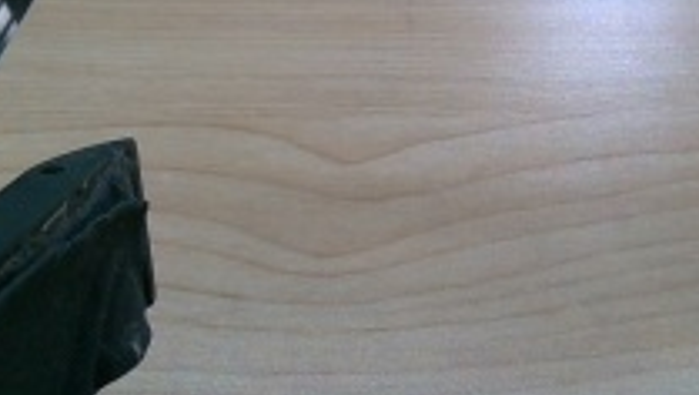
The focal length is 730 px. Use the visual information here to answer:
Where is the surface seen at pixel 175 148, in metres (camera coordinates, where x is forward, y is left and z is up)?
(0.162, 0.038, 0.011)

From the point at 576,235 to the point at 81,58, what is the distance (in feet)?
0.416

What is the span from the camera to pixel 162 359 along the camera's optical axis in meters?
0.129

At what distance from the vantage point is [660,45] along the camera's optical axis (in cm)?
18.0

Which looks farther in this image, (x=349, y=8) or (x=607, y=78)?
(x=349, y=8)

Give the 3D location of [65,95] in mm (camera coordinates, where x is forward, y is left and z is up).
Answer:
(175, 66, 24)

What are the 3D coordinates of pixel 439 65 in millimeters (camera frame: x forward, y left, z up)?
(178, -23, 33)

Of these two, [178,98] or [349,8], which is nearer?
[178,98]

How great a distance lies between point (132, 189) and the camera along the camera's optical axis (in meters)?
0.088

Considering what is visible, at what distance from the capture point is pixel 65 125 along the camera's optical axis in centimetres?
16.8

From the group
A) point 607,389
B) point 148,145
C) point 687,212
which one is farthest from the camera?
point 148,145

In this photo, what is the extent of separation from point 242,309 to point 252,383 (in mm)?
15

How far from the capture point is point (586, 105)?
0.166m

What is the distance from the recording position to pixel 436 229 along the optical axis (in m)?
0.145

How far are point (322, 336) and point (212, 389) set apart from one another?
2.0 centimetres

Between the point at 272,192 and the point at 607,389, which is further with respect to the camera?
the point at 272,192

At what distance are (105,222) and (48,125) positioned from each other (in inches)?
3.93

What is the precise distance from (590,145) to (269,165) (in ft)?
0.232

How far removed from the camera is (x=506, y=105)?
6.57 inches

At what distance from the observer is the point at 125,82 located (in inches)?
6.99

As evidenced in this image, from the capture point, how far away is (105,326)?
8.3 cm

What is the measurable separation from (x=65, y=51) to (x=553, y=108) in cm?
12.1

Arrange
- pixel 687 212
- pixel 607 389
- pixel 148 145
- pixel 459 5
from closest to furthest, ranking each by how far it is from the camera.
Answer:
1. pixel 607 389
2. pixel 687 212
3. pixel 148 145
4. pixel 459 5
